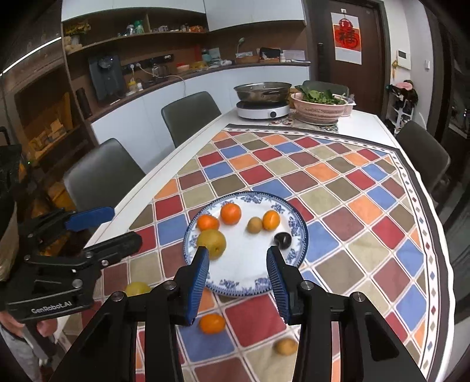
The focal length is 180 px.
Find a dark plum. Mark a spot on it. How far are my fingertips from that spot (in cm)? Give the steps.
Where the fingertips would meet: pixel (239, 252), depth ~ 12.9 cm
Dark plum: pixel (284, 238), depth ~ 27.8 cm
Forward = object depth - fingertip depth = 27.8 - 12.9 = 14.9 cm
Right of the fingertips ~ 7.3 cm
Down from the fingertips ~ 2.1 cm
Total distance = sqrt(forward**2 + right**2 + down**2) = sqrt(14.9**2 + 7.3**2 + 2.1**2) = 16.7 cm
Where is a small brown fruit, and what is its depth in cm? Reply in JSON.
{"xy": [285, 346], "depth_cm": 16.3}
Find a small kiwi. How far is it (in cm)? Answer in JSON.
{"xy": [254, 225], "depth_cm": 30.9}
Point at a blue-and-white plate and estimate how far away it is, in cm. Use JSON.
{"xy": [235, 264], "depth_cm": 28.1}
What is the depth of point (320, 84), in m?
1.004
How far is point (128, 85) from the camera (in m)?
1.036
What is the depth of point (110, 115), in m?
0.732
